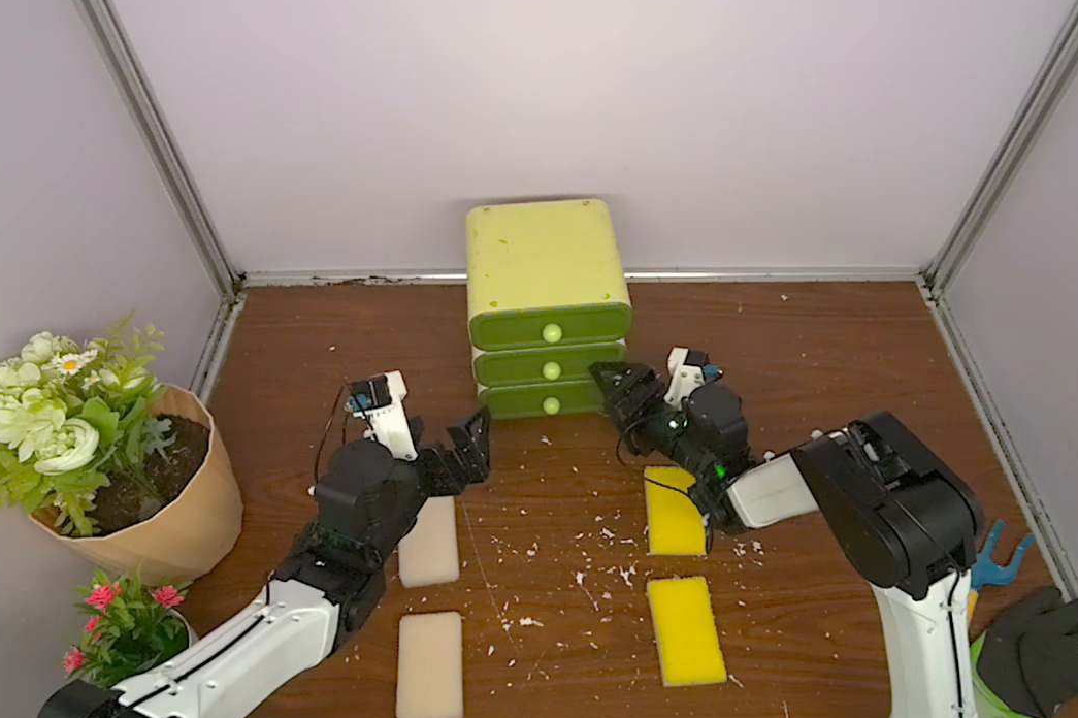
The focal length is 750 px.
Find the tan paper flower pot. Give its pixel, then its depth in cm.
(195, 532), 79.2 cm
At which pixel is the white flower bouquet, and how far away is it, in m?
(45, 427), 0.669 m
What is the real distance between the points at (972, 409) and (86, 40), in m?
1.279
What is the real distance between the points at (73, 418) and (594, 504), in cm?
59.7
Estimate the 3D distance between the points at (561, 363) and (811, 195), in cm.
48.7
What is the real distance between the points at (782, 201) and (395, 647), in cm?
82.5
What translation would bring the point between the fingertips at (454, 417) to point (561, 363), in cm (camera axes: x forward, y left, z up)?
12.2, -12.5, 5.8
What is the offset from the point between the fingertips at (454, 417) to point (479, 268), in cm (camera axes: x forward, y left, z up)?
9.4, -2.0, 17.8
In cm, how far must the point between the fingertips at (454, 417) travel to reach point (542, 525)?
21.2
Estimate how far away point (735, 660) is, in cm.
84.3
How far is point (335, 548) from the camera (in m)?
0.665
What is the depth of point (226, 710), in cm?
49.6
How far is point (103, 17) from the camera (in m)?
0.902
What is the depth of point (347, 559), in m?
0.669
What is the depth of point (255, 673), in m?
0.525
